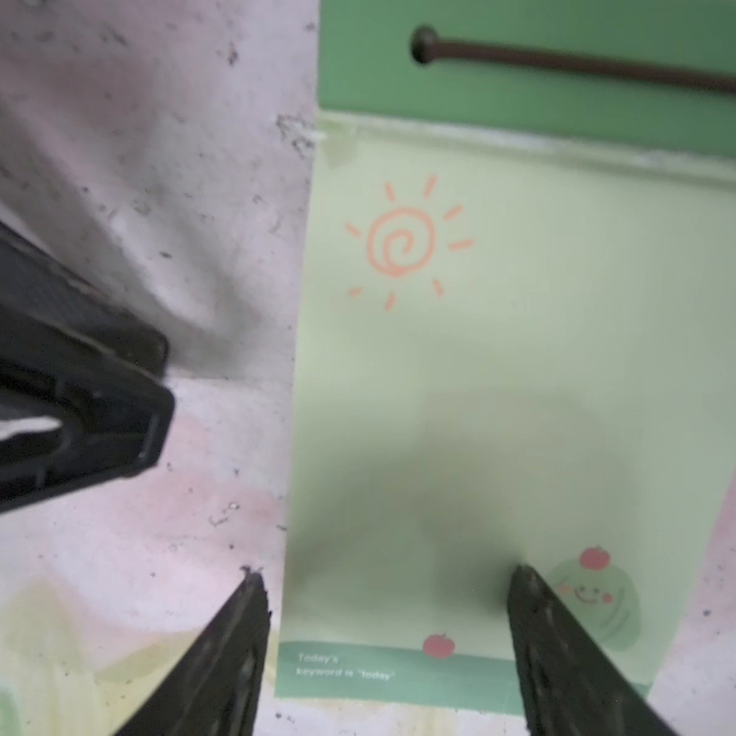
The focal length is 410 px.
where's the thin pale page from the tool tip, lateral vertical and depth
A: left 3.0 cm; up 6.4 cm; forward 0.9 cm
B: right 3.0 cm; up 6.4 cm; forward 0.9 cm
C: right 3.0 cm; down 6.4 cm; forward 0.9 cm
D: left 3.0 cm; down 6.4 cm; forward 0.9 cm
B

